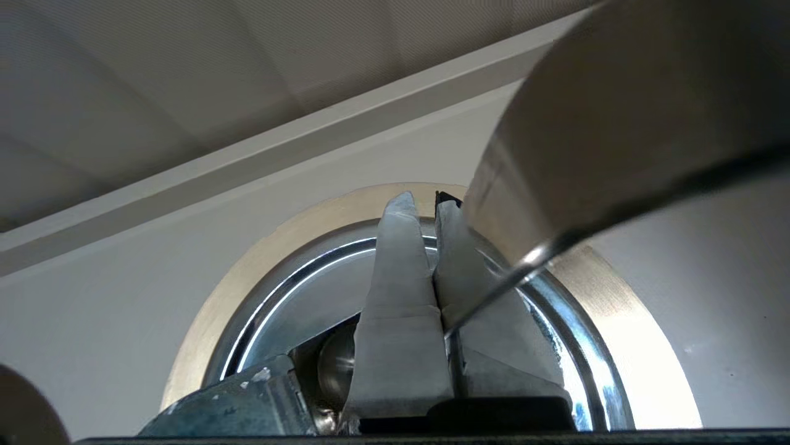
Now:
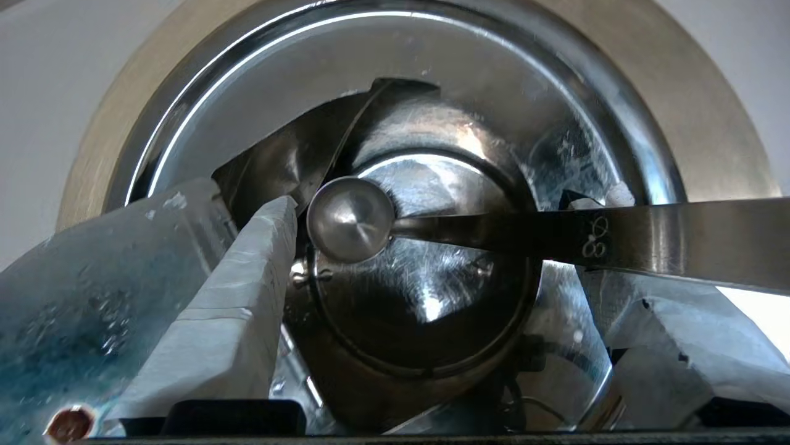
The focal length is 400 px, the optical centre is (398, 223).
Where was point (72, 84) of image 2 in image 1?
[175, 270]
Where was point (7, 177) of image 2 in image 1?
[116, 336]
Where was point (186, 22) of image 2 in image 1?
[266, 239]
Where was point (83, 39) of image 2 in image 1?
[188, 238]
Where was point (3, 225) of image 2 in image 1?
[107, 375]
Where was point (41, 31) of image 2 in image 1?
[159, 230]
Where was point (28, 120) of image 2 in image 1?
[139, 294]
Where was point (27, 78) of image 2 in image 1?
[143, 263]
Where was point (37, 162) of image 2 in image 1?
[141, 326]
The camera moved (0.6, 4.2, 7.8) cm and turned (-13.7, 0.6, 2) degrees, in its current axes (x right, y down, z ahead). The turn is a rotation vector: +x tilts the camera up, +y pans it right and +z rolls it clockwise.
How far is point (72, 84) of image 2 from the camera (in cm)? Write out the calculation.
Match in image 1: (175, 270)
Lens distortion: small
With the camera's turn undone = (175, 270) rotated by (13.7, -0.6, -2) degrees = (170, 182)
Disparity in x = 170 - 72 = 98 px
Pixels from centre = 170 - 398 = -228 px
Depth = (focal length * move right - pixels from centre * move ahead) / disparity = (400 * 0.6 - (-228) * 7.8) / 98 = (240 - (-1778.4)) / 98 = 2018.4 / 98 = 20.6 cm
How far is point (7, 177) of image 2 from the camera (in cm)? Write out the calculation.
Match in image 1: (116, 336)
Lens distortion: small
With the camera's turn undone = (116, 336) rotated by (13.7, -0.6, -2) degrees = (123, 247)
Disparity in x = 123 - 7 = 116 px
Pixels from centre = 123 - 398 = -275 px
Depth = (focal length * move right - pixels from centre * move ahead) / disparity = (400 * 0.6 - (-275) * 7.8) / 116 = (240 - (-2145)) / 116 = 2385 / 116 = 20.6 cm
